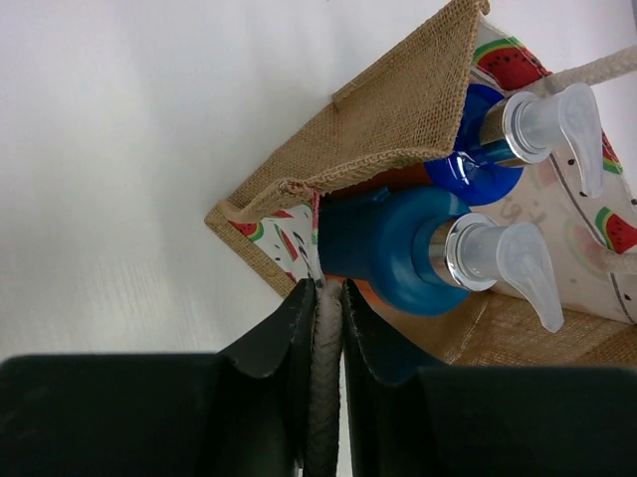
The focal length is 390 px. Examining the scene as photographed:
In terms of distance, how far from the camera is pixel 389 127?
7.04 inches

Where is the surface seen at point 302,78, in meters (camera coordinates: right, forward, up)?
(-0.016, 0.287, 0.119)

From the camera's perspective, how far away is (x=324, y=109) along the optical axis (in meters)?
0.288

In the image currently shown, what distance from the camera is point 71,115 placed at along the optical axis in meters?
0.233

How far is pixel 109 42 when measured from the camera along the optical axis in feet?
0.792

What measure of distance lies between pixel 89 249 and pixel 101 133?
72mm

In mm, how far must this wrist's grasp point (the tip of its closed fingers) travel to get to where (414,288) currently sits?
35

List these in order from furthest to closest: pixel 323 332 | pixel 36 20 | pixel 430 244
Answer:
1. pixel 36 20
2. pixel 430 244
3. pixel 323 332

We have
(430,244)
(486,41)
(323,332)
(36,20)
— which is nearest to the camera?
(323,332)

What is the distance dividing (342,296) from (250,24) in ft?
0.765

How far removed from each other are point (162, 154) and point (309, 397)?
208mm

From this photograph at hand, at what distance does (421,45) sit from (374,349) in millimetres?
157

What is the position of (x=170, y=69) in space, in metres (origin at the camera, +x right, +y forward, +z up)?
(-0.101, 0.254, 0.112)

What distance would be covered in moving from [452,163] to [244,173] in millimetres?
153

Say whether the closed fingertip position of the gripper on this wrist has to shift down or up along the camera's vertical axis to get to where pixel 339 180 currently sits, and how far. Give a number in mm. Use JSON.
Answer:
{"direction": "up", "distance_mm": 39}

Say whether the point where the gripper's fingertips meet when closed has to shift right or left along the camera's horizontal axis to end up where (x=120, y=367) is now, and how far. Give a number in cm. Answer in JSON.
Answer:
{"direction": "left", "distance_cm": 1.9}

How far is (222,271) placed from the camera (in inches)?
10.41

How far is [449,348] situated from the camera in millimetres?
312

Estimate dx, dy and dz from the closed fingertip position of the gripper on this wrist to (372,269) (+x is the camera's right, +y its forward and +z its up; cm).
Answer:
(1.9, 0.9, 0.7)

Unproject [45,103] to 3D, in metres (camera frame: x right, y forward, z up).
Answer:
(-0.166, 0.229, 0.081)

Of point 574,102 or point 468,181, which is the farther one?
point 468,181

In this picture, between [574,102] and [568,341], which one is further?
[568,341]

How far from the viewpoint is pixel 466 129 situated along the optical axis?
16.2cm

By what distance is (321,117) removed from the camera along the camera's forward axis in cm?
28.0

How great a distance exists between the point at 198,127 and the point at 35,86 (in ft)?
0.308

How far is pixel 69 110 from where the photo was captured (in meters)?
0.233

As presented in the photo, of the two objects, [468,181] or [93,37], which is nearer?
[468,181]
